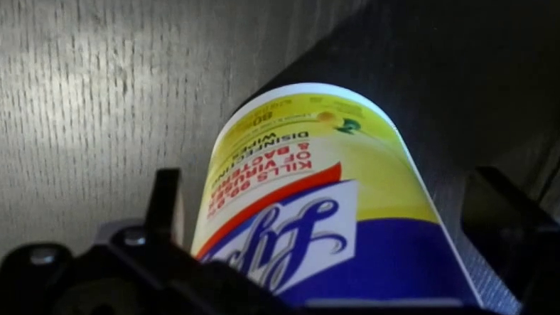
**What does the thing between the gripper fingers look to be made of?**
It looks like plastic with a printed label.

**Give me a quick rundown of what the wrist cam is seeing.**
A Lysol disinfecting wipes canister sits between the black gripper fingers, with its label upside down in the view. Behind it is a dark grey, grained surface, brighter on the left and in shadow on the right.

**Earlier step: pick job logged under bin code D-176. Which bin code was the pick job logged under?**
The pick job was logged under bin code D-176.

**Estimate depth: the container at pixel 310,179. Give it in centimetres. Answer in a sentence.**
I'd estimate 17.5 centimetres.

**Out of the point at 307,15 and the point at 77,297, which is closer in? Answer in a sentence.**
It's the point at 77,297.

**Depth estimate for the point at 274,113, please. Give it in centimetres. Answer in a sentence.**
That's 23.2 centimetres.

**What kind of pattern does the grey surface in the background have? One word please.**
Woodgrain

